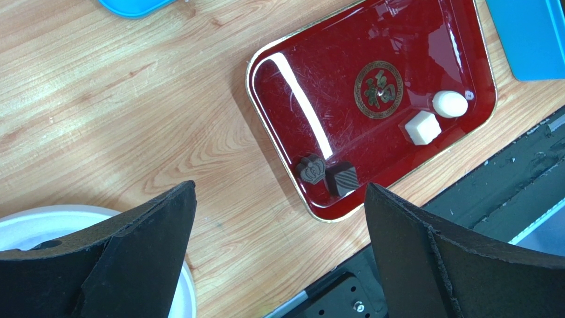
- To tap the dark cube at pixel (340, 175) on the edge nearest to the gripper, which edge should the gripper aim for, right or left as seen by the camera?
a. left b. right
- a
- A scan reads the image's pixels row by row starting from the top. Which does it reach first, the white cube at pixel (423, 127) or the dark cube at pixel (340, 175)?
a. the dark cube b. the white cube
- b
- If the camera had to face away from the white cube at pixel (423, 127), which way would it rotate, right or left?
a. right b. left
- b
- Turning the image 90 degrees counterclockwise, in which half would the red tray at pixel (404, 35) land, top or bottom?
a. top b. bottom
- a
